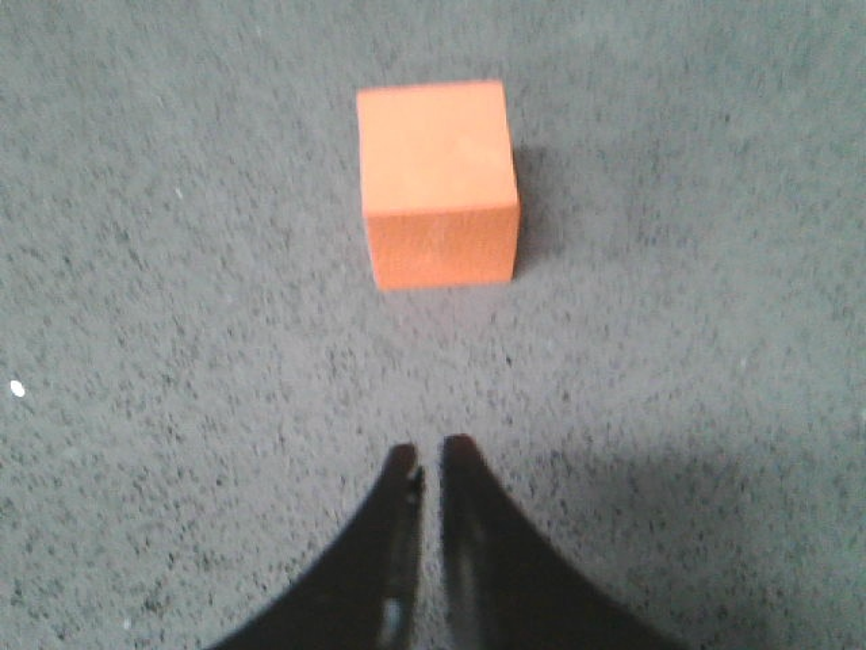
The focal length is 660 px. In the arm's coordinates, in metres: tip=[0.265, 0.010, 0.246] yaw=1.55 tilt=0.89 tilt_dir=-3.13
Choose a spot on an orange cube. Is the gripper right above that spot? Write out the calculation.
Orange cube: at (440, 202)
Spot straight below the gripper: (460, 598)
Gap right in the image ≈ -0.003 m
Gap up in the image ≈ 0.124 m
Image right, in the arm's axes = (cos(yaw), sin(yaw)) = (cos(1.55), sin(1.55)) = (0.021, 1.000)
Image up, in the arm's axes = (-sin(yaw), cos(yaw)) = (-1.000, 0.021)
Move = gap right × image right + gap up × image up = -0.003 × (0.021, 1.000) + 0.124 × (-1.000, 0.021) = (-0.124, 0.000) m
New position = tip + move = (0.265, 0.010) + (-0.124, 0.000) = (0.141, 0.010) m
Length of the move = √((-0.124)² + 0.000²) = 0.124 m
Lined up (within 0.02 m)? 0.124 ≥ 0.02, so no
